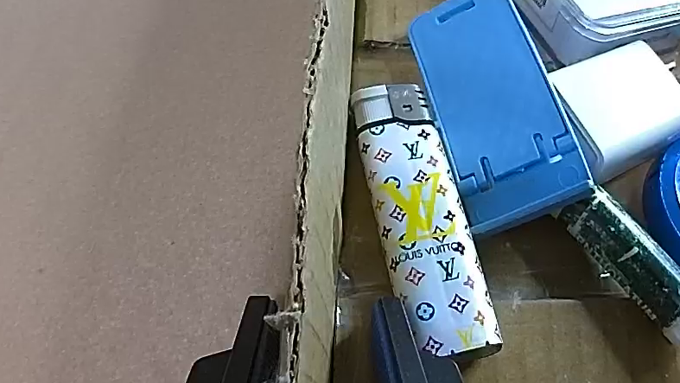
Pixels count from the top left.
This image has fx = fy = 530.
To give the green tube more sideways clearance from the patterned lighter, which way should the green tube be slid in the image, left or right?
A: right B: left
Answer: A
To separate the patterned lighter from the white charger block @ 625,103 by inserting the gripper between them, on which side of the patterned lighter does it enter in the image, right or left?
A: right B: left
Answer: A
Should a rope on the green tube be pulled leftwards to centre it in the frame?
A: no B: yes
Answer: B
